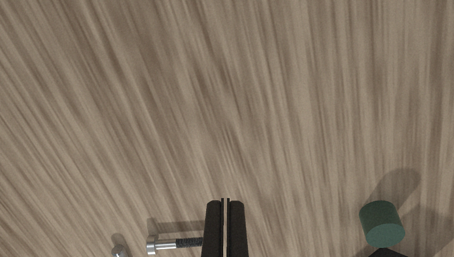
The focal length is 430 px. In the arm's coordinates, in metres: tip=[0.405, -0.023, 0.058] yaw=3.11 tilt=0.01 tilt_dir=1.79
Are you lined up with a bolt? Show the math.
Bolt: at (170, 243)
Spot straight below the gripper: (226, 14)
Offset right in the image ≈ -0.042 m
Offset up in the image ≈ -0.184 m
Image right, in the arm's axes = (cos(yaw), sin(yaw)) = (cos(3.11), sin(3.11)) = (-1.000, 0.032)
Image up, in the arm's axes = (-sin(yaw), cos(yaw)) = (-0.032, -1.000)
Move = offset right × image right + offset up × image up = -0.042 × (-1.000, 0.032) + (-0.184) × (-0.032, -1.000) = (0.048, 0.183) m
Target = tip + move = (0.405, -0.023) + (0.048, 0.183) = (0.453, 0.160) m
Length of the move = √(0.048² + 0.183²) = 0.189 m
Lined up (within 0.02 m)? 0.189 ≥ 0.02, so no
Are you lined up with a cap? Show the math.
Cap: at (381, 224)
Spot straight below the gripper: (226, 14)
Offset right in the image ≈ 0.110 m
Offset up in the image ≈ -0.145 m
Image right, in the arm's axes = (cos(yaw), sin(yaw)) = (cos(3.11), sin(3.11)) = (-1.000, 0.032)
Image up, in the arm's axes = (-sin(yaw), cos(yaw)) = (-0.032, -1.000)
Move = offset right × image right + offset up × image up = 0.110 × (-1.000, 0.032) + (-0.145) × (-0.032, -1.000) = (-0.105, 0.149) m
Target = tip + move = (0.405, -0.023) + (-0.105, 0.149) = (0.300, 0.126) m
Length of the move = √((-0.105)² + 0.149²) = 0.182 m
Lined up (within 0.02 m)? 0.182 ≥ 0.02, so no
